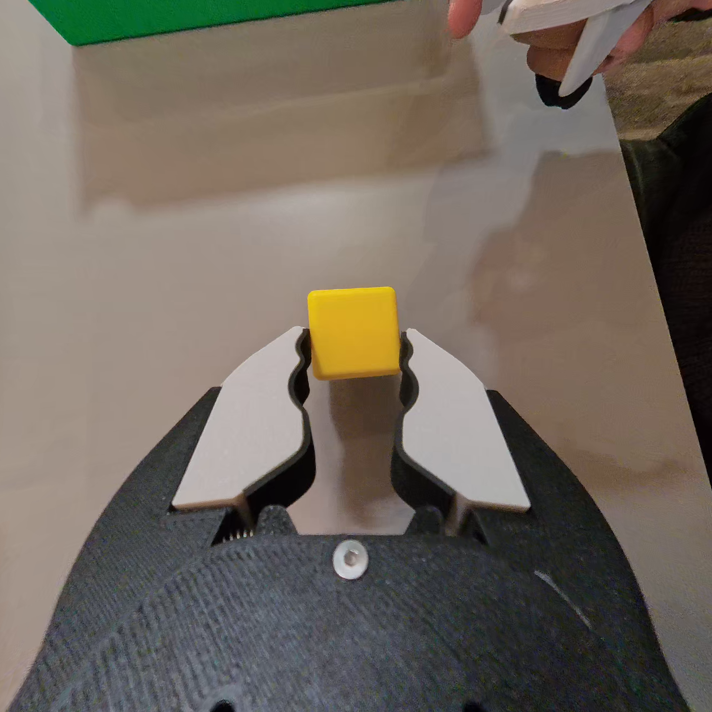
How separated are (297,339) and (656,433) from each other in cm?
22.4

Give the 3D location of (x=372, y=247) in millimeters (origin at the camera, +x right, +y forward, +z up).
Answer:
(11, 202, 73)

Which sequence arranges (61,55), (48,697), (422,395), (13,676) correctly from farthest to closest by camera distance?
(61,55) > (13,676) > (422,395) > (48,697)

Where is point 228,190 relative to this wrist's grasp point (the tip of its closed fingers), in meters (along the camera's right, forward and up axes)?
(-0.087, 0.064, 0.106)

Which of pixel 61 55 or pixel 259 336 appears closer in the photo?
pixel 259 336

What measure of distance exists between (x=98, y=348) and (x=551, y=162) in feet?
1.084

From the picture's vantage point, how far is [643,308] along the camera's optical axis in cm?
19.3

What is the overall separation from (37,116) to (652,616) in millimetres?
515

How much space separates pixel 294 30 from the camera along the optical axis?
223mm

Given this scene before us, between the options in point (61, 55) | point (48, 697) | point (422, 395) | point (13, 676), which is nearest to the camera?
point (48, 697)

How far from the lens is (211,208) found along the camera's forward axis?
0.206 metres

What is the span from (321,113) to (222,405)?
0.749 feet

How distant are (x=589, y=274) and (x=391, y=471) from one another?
8.05 inches

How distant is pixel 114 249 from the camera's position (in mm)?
203

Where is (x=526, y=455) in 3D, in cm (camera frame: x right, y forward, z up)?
(4.1, 7.2, -2.4)

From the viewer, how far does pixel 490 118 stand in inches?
8.34

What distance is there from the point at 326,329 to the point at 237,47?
0.245 m

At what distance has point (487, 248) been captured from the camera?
0.657ft

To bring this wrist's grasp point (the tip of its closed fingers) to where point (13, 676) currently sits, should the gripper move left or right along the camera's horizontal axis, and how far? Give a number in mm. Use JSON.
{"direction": "left", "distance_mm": 194}

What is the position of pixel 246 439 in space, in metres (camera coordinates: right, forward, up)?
(-0.028, 0.076, -0.021)

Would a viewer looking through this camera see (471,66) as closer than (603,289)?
No

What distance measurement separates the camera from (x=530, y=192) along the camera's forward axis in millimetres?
205

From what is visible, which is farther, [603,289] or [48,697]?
[603,289]

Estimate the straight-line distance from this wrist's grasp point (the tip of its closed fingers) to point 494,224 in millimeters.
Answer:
137

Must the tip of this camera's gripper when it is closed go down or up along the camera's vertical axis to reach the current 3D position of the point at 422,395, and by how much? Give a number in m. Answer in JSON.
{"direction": "down", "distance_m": 0.021}

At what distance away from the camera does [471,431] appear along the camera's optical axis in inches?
3.08

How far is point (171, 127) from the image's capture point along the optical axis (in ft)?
0.703
